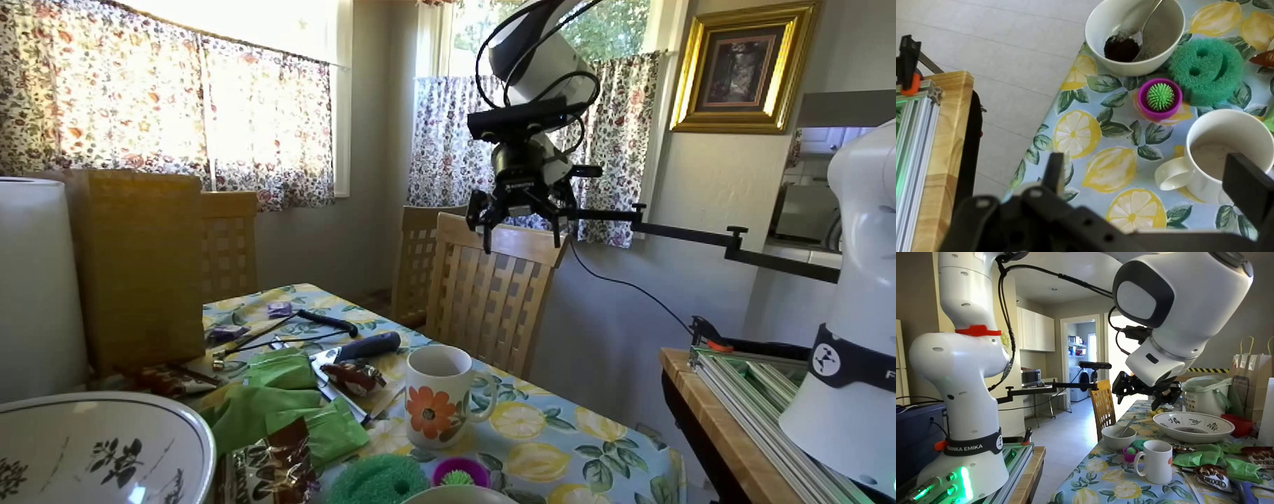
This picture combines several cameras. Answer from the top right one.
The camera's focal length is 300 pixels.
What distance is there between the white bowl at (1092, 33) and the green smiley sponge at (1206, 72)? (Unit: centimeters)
The direct distance between the white bowl at (1092, 33) and the green smiley sponge at (1206, 72) works out to 18.0 cm.
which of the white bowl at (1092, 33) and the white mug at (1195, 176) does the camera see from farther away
Given the white bowl at (1092, 33) and the white mug at (1195, 176), the farther one from the lens is the white bowl.
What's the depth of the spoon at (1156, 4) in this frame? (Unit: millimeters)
The distance from the camera to the spoon at (1156, 4) is 451 mm.
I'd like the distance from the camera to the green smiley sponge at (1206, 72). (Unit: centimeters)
Measured from the camera, the green smiley sponge at (1206, 72) is 40.8 cm away.
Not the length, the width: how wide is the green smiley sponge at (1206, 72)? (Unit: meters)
A gripper closing on the green smiley sponge at (1206, 72) needs an opening of about 0.091 m.
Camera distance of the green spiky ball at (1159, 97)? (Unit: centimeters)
The green spiky ball at (1159, 97) has a depth from the camera of 41.4 cm.
